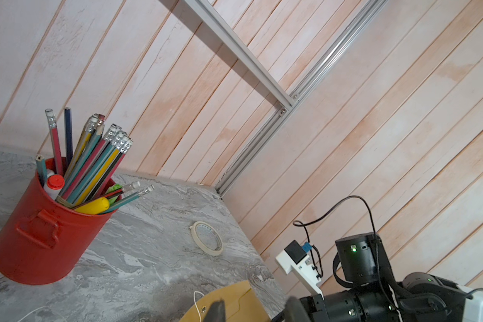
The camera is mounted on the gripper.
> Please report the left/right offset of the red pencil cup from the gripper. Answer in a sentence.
The horizontal offset in the image from the tool tip to the red pencil cup is 8.8 inches to the left.
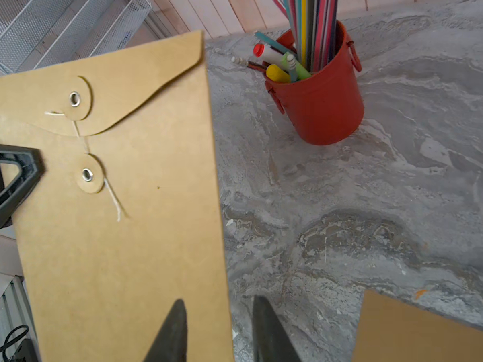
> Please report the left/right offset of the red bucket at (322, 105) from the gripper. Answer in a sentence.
The horizontal offset in the image from the tool tip to the red bucket is 4.5 inches to the right.
